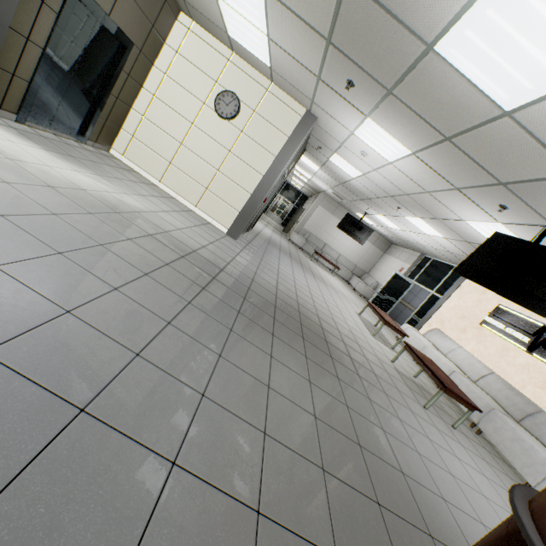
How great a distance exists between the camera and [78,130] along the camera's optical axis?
5344 mm

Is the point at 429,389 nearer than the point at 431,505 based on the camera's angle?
No

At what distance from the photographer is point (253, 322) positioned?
130 inches

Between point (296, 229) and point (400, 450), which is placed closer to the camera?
point (400, 450)

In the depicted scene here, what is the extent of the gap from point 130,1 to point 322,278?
8815 mm

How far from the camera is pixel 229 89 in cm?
595

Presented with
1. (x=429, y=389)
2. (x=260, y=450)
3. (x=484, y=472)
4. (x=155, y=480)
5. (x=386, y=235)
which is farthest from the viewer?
(x=386, y=235)

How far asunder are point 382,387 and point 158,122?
274 inches

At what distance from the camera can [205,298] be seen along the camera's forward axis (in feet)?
9.95

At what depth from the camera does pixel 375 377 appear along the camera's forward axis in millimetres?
4371

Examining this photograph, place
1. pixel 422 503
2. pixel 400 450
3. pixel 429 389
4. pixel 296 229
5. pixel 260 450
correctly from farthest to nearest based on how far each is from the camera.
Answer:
pixel 296 229 > pixel 429 389 > pixel 400 450 > pixel 422 503 > pixel 260 450

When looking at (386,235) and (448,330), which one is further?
(386,235)

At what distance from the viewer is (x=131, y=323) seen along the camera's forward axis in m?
1.97

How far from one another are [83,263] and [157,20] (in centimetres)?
570

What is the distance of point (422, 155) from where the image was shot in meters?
4.48

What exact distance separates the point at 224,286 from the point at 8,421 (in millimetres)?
2679

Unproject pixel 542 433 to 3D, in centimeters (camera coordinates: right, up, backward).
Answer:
(474, -283, -481)

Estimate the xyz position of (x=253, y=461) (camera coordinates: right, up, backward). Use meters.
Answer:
(-0.11, -1.12, -1.62)

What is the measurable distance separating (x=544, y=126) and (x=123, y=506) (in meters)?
4.13

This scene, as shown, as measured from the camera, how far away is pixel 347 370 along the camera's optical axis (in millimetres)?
3854

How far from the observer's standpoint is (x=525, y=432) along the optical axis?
4676 millimetres

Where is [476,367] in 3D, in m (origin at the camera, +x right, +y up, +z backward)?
(4.96, -2.30, -6.65)

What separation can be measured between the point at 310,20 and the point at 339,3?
618 millimetres
